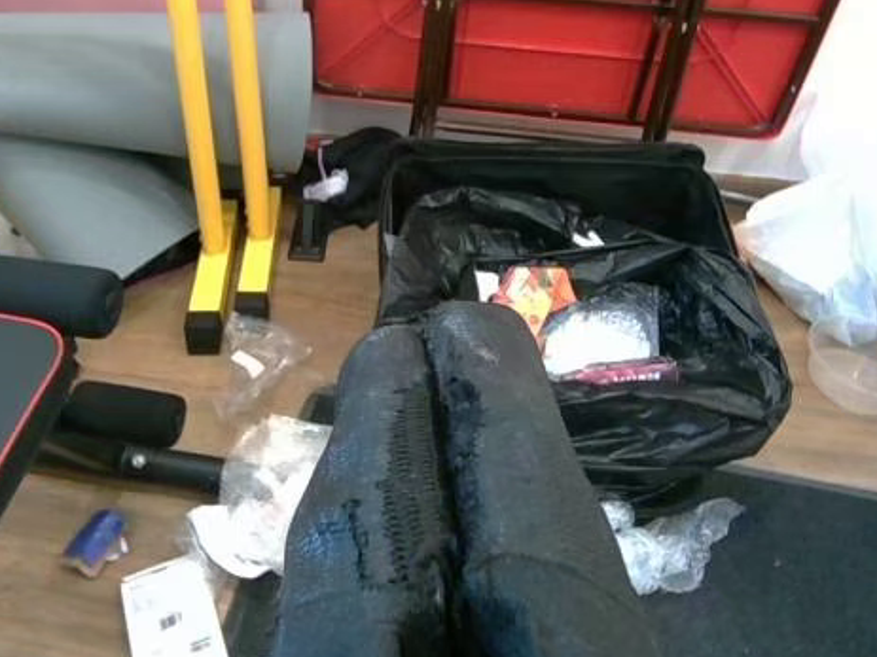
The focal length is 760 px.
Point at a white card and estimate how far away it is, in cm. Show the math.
Pixel: (175, 631)
Edges: (128, 628), (214, 613)
Size in the image = √((214 - 128)² + (628 - 613)²) = 87 px
Real size ≈ 9.5 cm
Depth = focal length · real size / size in the image = 760 · 9.5 / 87 = 83.0 cm
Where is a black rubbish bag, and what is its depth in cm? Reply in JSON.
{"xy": [641, 436], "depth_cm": 92.8}
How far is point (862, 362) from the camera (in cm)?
123.8
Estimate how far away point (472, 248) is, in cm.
112.0
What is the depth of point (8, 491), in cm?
49.4
